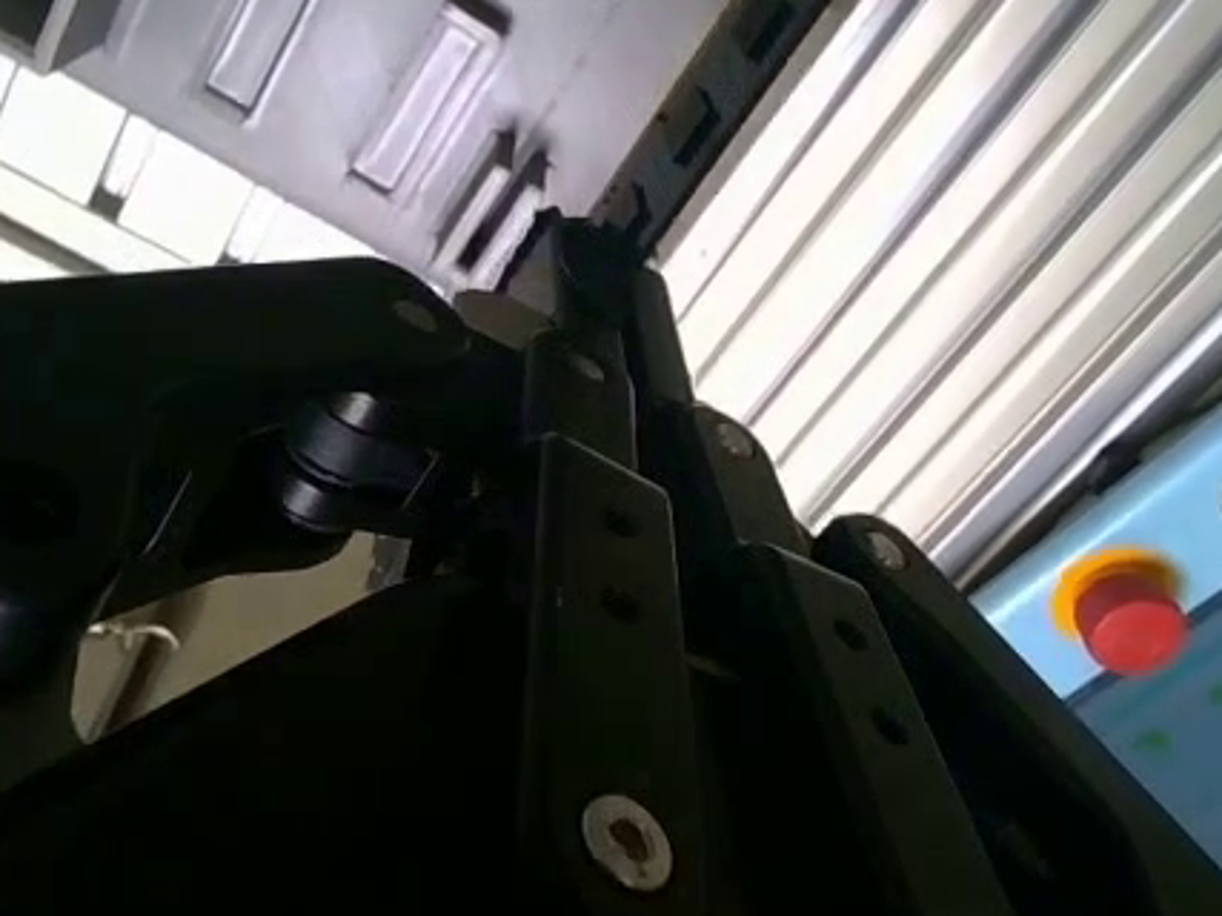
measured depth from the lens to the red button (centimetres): 32
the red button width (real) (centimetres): 3
